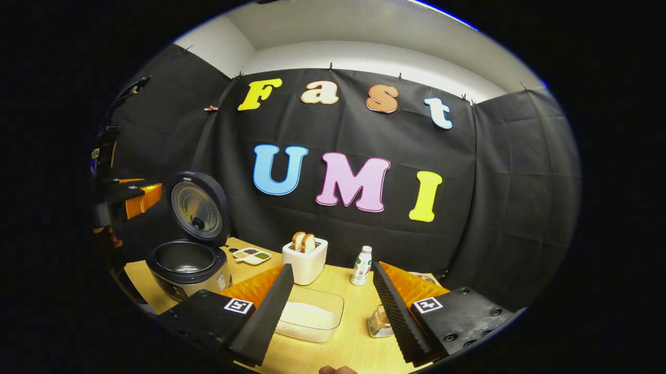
depth from camera for the spot at pixel (x=256, y=240)
I need it in centimetres.

84.4

What's the distance from my viewpoint to the small bottle at (x=361, y=266) (centimetres)?

58.4

From the camera, how far is the small divided dish at (x=251, y=255) (centimetres)?

65.4

In the actual world, the small divided dish at (x=251, y=255) is how far from the white toaster at (x=305, y=263) (centimetres)?

32.0

Which one's nearer, the white toaster at (x=305, y=263) or the spot at pixel (x=451, y=132)?

white toaster at (x=305, y=263)

Which one is closer to the lens, the spot at pixel (x=400, y=291) or the spot at pixel (x=319, y=83), in this image?

spot at pixel (x=400, y=291)

Let me know the depth of the spot at pixel (x=228, y=173). I need it in centimetres.

80.8

What's the camera's distance to the spot at pixel (x=267, y=159) (centimetres)?

86.1

